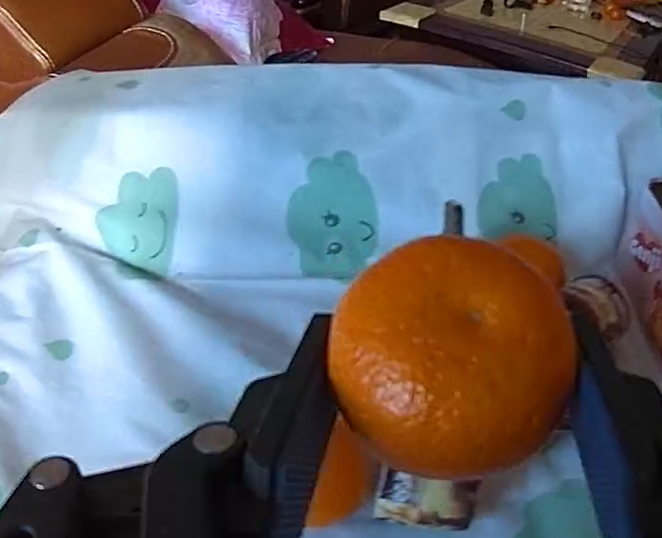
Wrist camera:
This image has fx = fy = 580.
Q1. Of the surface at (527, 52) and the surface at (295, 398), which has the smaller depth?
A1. the surface at (295, 398)

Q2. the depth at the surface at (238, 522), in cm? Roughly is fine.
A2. approximately 8 cm

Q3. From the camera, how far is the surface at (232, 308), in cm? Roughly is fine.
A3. approximately 26 cm

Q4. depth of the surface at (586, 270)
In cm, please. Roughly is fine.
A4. approximately 26 cm

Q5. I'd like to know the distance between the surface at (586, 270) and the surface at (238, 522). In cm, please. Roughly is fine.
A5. approximately 24 cm

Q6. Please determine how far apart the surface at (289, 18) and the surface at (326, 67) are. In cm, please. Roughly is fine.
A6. approximately 119 cm

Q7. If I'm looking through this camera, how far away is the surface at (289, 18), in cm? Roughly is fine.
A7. approximately 136 cm

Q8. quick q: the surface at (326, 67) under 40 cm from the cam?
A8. yes

